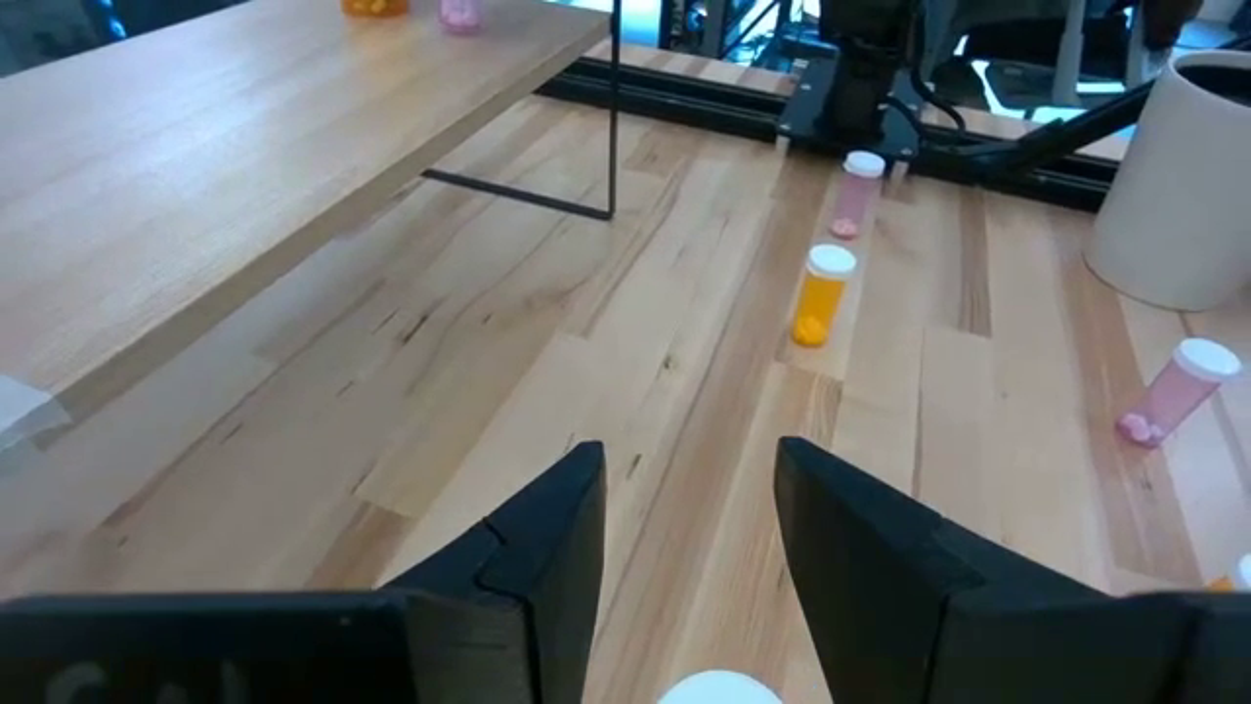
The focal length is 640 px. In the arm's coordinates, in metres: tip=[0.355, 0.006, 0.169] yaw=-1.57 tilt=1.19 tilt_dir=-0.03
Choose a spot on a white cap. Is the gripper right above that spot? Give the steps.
White cap: pixel (1205, 358)
Going straight down, the gripper lands: below the picture
Offset right in the picture ≈ 0.294 m
Offset up in the picture ≈ 0.173 m
Picture right, in the arm's axes = (cos(yaw), sin(yaw)) = (cos(-1.57), sin(-1.57)) = (0.001, -1.000)
Picture up, in the arm's axes = (-sin(yaw), cos(yaw)) = (1.000, 0.001)
Move = offset right × picture right + offset up × picture up = 0.294 × (0.001, -1.000) + 0.173 × (1.000, 0.001) = (0.173, -0.294) m
New position = tip + move = (0.355, 0.006) + (0.173, -0.294) = (0.528, -0.288) m
Length of the move = √(0.173² + (-0.294)²) = 0.341 m
Lined up (within 0.02 m)? 0.341 ≥ 0.02, so no
